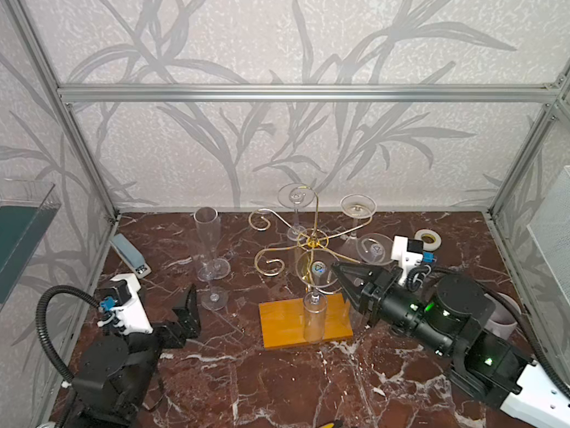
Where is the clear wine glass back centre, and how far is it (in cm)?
(296, 197), 78.8 cm
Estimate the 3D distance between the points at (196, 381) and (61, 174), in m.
0.622
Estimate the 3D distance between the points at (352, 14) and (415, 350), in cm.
76.3
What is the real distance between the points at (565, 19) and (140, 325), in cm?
104.4
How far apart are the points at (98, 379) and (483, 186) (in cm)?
116.2
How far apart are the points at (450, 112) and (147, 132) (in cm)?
79.2
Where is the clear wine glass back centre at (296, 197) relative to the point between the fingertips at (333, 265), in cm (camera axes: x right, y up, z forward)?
-5.5, 12.7, 14.5
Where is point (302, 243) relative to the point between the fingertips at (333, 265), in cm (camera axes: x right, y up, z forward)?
-4.6, 3.5, 9.4
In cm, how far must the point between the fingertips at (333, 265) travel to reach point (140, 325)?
30.5
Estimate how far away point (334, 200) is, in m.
1.255
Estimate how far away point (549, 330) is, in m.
1.032
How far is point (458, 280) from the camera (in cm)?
50.6
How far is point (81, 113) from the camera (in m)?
1.022
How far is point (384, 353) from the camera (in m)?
0.942
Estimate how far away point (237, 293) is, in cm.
105.3
